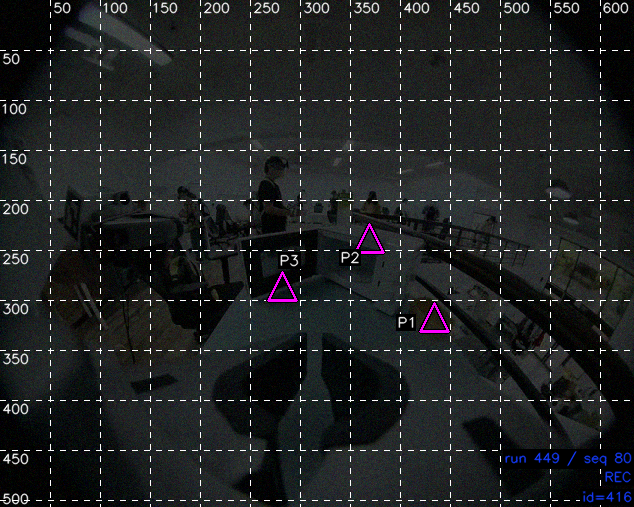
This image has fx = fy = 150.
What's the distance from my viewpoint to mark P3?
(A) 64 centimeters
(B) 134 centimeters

(A) 64 centimeters

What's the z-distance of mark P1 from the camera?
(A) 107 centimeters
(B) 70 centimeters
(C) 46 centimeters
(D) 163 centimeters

(C) 46 centimeters

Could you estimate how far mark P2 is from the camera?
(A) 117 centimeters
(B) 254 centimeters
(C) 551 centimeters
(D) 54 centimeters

(D) 54 centimeters

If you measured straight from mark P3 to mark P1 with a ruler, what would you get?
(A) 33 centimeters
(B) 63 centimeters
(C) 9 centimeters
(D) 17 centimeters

(B) 63 centimeters

